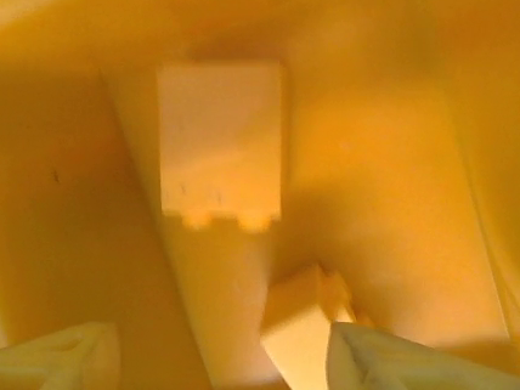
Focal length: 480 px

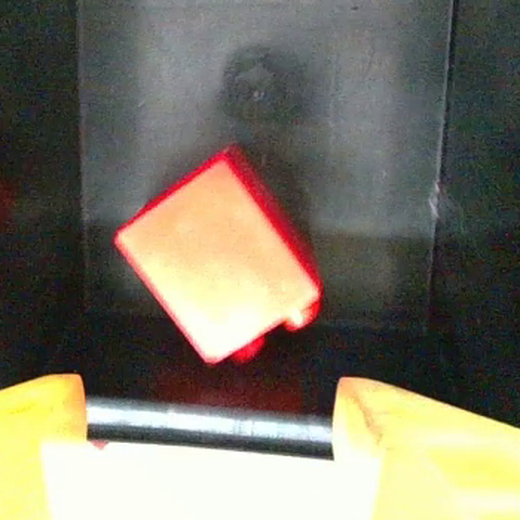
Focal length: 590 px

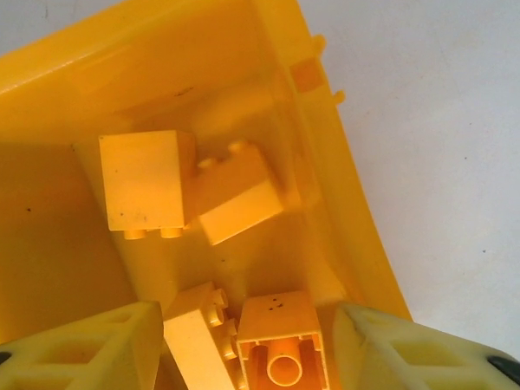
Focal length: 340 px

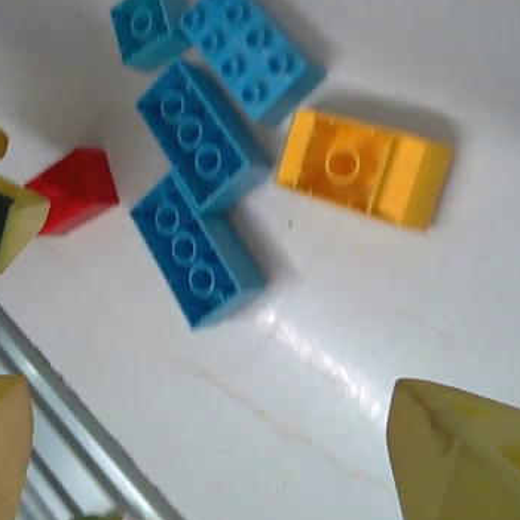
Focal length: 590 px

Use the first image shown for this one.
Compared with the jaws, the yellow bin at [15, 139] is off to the left.
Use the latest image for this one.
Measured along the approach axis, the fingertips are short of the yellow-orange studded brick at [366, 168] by five inches.
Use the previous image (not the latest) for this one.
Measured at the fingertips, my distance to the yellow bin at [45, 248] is three inches.
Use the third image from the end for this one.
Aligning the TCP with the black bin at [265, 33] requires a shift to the right.
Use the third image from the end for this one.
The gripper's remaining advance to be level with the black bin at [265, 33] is three inches.
